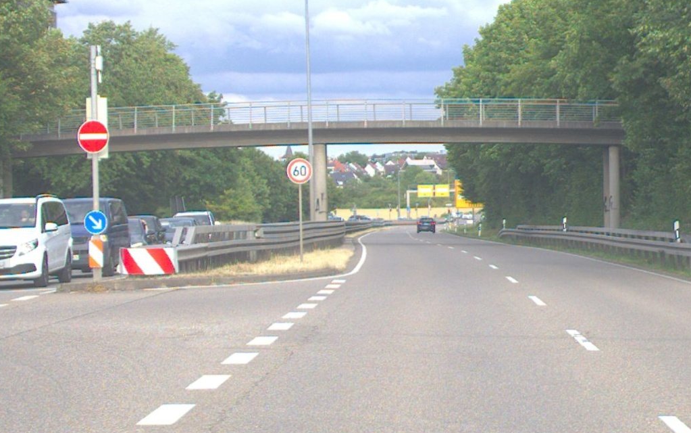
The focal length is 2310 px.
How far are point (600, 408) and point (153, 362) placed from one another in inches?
252

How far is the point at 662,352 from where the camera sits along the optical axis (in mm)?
24200

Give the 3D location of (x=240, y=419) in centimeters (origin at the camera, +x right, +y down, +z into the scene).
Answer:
(-75, 144, 1665)

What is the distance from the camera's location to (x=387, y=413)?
1700 centimetres

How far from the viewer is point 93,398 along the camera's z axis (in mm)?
18643

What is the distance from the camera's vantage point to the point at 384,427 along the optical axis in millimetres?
15814

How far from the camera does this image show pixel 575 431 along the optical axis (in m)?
15.7

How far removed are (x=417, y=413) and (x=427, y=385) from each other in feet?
8.83

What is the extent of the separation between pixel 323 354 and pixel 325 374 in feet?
9.81

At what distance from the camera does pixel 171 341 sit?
86.1 ft

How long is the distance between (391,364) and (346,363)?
0.50 meters

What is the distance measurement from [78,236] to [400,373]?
2944cm

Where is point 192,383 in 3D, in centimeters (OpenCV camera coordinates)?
(-131, 142, 1993)

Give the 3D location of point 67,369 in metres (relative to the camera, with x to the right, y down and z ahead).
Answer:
(-2.58, 1.41, 21.68)

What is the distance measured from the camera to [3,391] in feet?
63.6

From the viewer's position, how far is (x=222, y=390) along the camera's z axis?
63.1 feet

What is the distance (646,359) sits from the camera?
76.2 ft

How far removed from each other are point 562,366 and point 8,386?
5284 mm
